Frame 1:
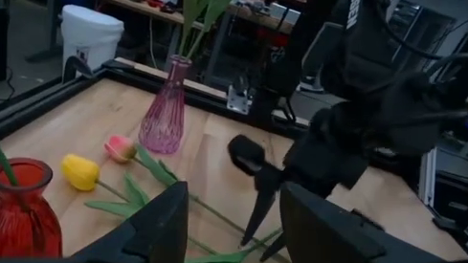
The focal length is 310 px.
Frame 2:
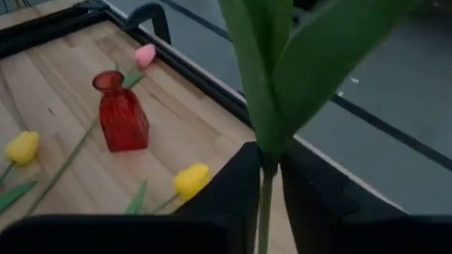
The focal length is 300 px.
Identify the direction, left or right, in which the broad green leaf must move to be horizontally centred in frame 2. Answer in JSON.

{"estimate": "left"}

